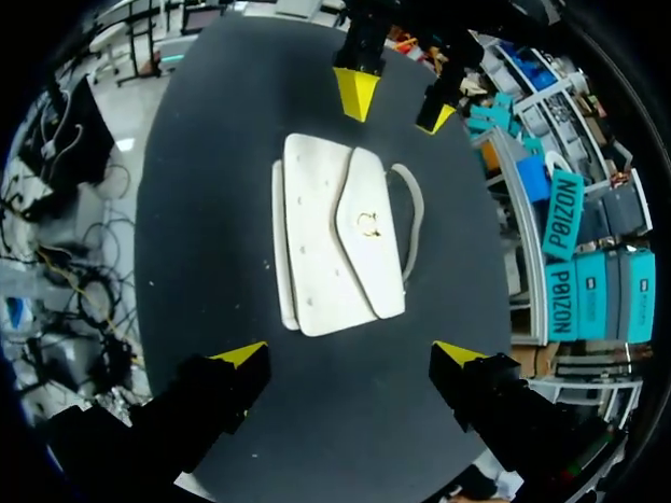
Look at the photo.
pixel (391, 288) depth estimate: 23.6 cm
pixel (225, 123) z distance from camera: 24.6 cm
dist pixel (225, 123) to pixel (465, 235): 45.1 cm
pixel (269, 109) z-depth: 27.6 cm
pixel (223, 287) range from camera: 21.6 cm
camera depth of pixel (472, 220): 41.6 cm
